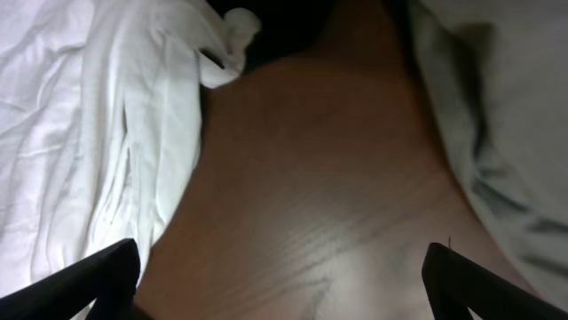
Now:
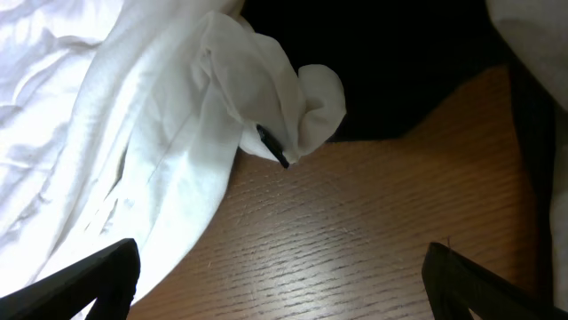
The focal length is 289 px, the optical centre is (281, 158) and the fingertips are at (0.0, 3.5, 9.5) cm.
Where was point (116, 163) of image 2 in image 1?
[120, 119]
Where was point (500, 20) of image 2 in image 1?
out of view
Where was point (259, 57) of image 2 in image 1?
[194, 8]
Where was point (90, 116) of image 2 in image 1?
[94, 84]
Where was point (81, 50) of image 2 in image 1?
[74, 51]
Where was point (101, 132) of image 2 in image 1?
[104, 97]
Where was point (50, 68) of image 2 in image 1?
[57, 72]
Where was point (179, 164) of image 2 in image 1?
[162, 105]
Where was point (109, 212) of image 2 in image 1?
[126, 162]
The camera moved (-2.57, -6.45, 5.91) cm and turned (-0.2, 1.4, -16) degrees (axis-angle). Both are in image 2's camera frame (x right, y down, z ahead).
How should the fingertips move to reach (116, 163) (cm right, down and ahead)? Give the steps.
Same point in image 1: (120, 119)
Lens distortion: small
Without the rotation = (120, 119) rotated by (0.2, -1.4, 16) degrees = (128, 73)
Shift in y = 73 - 163 = -90 px
Pixels from centre = 73 - 158 = -85 px
Depth = (focal length · move down - pixels from centre · move ahead) / shift = (289 · (-6.45) - (-85) · 5.91) / (-90) = (-1864.05 - (-502.35)) / (-90) = -1361.7 / (-90) = 15.1 cm
Right of the camera = (x - centre x) · depth / focal length = (116 - 281) · 15.1 / 289 = -8.6 cm
Down from the camera = (y - centre y) · depth / focal length = (163 - 158) · 15.1 / 289 = 0.3 cm
From the fingertips = (right, down, depth) - fingertips = (-8.6, 0.3, 15.1) - (0.0, 3.5, 9.5) = (-8.6, -3.2, 5.6) cm
Between the fingers? no
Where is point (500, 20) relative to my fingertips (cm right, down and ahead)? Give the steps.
Same point in image 1: out of view, so can't triangulate
Estimated depth ≈ 11.5 cm
Right of the camera ≈ 8.9 cm
Down from the camera ≈ -5.6 cm
From the fingertips = (right, down, depth) - fingertips = (8.9, -5.6, 11.5) - (0.0, 3.5, 9.5) = (8.9, -9.1, 2.0) cm
Between the fingers? no
